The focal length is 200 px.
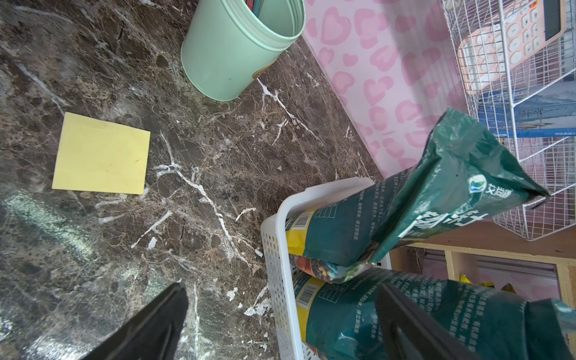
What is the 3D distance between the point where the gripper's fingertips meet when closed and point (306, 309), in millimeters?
215

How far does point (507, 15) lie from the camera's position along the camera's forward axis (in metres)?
0.267

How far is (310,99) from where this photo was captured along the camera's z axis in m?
0.483

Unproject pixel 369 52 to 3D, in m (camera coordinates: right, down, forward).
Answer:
(0.204, -0.276, 0.468)

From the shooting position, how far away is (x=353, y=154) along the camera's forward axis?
572mm

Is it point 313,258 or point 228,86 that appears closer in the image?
point 313,258

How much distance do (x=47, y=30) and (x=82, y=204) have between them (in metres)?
0.181

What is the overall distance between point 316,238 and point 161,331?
0.199 m

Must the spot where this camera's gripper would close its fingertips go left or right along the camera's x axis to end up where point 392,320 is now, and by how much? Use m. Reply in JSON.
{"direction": "right", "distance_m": 0.047}

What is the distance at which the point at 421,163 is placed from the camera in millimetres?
134

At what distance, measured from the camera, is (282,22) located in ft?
0.873

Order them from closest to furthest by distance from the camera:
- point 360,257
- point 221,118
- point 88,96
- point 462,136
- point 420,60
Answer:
point 462,136, point 360,257, point 88,96, point 221,118, point 420,60

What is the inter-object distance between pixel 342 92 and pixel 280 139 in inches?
10.80

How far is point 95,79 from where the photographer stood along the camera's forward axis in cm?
23.8

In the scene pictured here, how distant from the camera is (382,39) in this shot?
43.9 cm

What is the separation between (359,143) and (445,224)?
0.458 m

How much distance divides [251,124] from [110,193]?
0.224 meters

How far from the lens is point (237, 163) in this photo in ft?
1.117

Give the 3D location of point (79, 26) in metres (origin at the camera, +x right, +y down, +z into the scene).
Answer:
(-0.235, -0.168, 0.235)

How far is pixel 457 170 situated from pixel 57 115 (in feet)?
1.229

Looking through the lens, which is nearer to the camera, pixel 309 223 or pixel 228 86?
pixel 309 223

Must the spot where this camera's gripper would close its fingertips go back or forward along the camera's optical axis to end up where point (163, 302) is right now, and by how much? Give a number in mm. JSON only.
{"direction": "back", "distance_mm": 19}

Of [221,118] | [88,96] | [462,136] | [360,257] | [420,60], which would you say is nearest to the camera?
[462,136]

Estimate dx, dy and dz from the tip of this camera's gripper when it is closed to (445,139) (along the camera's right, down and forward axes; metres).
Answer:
(0.106, -0.075, 0.035)

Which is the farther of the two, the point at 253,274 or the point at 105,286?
the point at 253,274

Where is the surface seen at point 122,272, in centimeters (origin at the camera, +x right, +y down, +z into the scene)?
(-18.3, 10.0, 23.2)

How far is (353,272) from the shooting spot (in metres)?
0.225
